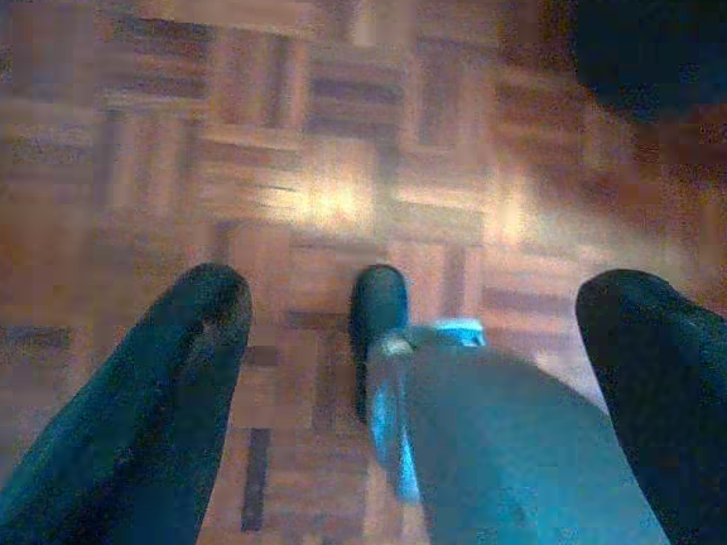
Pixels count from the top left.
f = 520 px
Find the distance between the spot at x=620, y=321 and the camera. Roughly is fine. 9 cm.
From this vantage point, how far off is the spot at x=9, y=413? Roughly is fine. 60 cm.
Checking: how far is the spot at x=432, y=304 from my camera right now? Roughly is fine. 65 cm.
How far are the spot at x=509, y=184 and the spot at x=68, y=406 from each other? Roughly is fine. 65 cm.
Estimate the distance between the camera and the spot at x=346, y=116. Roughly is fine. 64 cm.
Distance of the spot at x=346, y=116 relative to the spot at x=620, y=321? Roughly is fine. 59 cm.
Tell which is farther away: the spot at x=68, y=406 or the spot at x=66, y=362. The spot at x=66, y=362.
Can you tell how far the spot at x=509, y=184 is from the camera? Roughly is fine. 66 cm.
